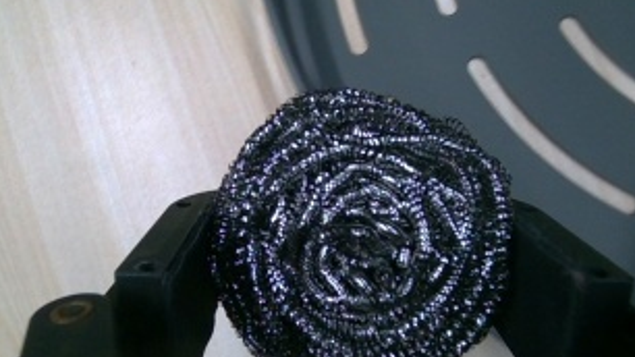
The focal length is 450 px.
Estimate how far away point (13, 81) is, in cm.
20.4
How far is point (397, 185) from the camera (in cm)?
6.7
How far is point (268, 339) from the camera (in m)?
0.07
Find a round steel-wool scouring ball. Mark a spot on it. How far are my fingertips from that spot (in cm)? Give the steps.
Where the fingertips would meet: pixel (340, 214), depth ≈ 11.2 cm
Round steel-wool scouring ball: pixel (364, 216), depth ≈ 6.7 cm
Ahead = object depth - fingertip depth = 6.7 - 11.2 = -4.5 cm
Right of the fingertips ≈ 0.0 cm
Down from the fingertips ≈ -0.2 cm
Distance = sqrt(ahead^2 + right^2 + down^2) = sqrt((-4.5)^2 + 0.0^2 + (-0.2)^2) = 4.5 cm
